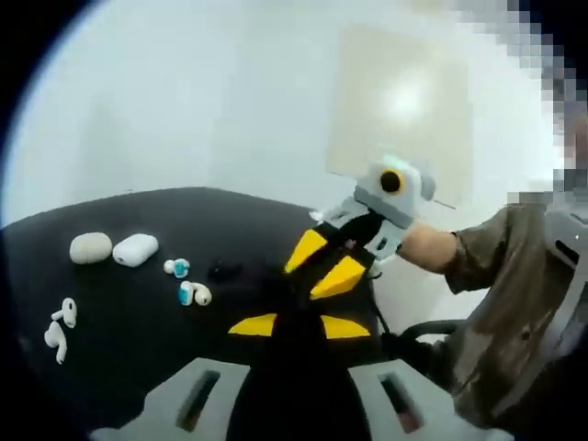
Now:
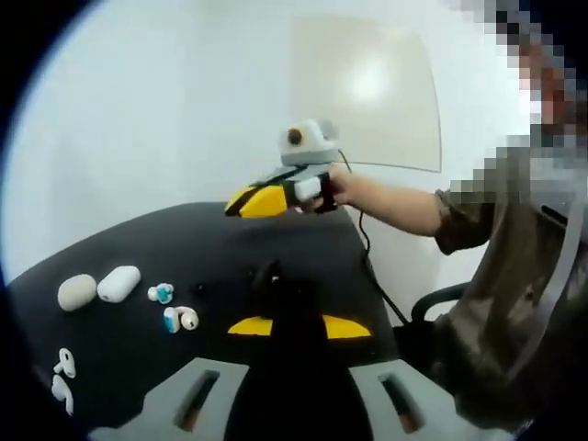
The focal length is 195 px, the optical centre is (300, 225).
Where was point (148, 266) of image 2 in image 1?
[167, 240]
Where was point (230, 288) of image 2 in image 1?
[244, 276]
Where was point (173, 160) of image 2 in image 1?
[204, 142]
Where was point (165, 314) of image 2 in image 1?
[181, 286]
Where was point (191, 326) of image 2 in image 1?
[204, 302]
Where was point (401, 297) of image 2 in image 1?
[396, 322]
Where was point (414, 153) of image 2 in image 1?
[438, 185]
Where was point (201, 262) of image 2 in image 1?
[219, 247]
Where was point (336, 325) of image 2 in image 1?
[335, 326]
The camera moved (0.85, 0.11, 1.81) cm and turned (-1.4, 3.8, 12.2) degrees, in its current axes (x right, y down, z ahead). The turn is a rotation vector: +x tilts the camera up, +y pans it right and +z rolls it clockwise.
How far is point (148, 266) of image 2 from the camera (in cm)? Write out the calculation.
Match in image 1: (167, 240)
Lens distortion: too large to triangulate
Depth by eye ≈ 19.3 cm
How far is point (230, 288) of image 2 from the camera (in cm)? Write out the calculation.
Match in image 1: (244, 276)
Lens distortion: too large to triangulate
Depth by eye ≈ 17.0 cm
